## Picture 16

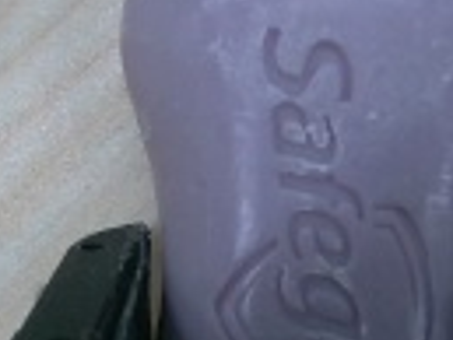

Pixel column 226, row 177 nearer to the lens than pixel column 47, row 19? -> Yes
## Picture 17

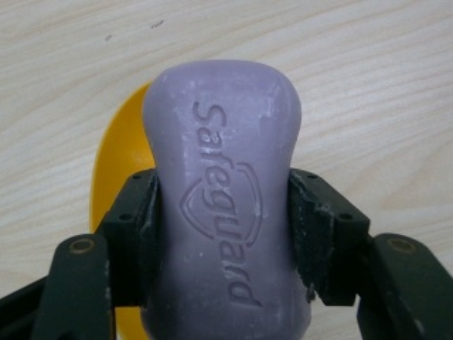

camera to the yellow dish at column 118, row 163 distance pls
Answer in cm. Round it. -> 14 cm, roughly.
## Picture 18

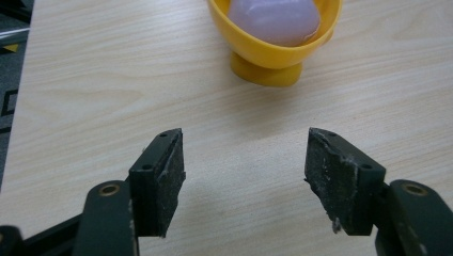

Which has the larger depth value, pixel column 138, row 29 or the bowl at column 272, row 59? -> Pixel column 138, row 29 is the farther one.
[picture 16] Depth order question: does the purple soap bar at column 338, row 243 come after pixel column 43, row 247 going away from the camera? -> No
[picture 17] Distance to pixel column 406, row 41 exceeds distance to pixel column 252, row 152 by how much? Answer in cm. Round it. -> Roughly 12 cm.
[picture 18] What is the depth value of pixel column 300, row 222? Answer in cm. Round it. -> Around 12 cm.
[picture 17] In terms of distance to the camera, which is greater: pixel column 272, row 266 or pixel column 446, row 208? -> Probably pixel column 446, row 208.
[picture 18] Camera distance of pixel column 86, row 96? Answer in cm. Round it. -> Approximately 16 cm.
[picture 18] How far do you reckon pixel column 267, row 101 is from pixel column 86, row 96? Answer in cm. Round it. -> Best guess: 13 cm.
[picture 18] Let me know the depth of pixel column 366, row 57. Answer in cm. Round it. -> Close to 18 cm.
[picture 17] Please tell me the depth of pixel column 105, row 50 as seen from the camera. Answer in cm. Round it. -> Depth: 19 cm.
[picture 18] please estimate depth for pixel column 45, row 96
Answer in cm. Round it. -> Approximately 16 cm.
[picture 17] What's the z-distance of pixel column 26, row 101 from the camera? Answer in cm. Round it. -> 19 cm.
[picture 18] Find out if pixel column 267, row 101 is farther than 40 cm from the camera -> No
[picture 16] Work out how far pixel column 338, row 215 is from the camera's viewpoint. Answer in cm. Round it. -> It's about 8 cm away.
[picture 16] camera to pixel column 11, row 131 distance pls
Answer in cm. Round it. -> That's 11 cm.
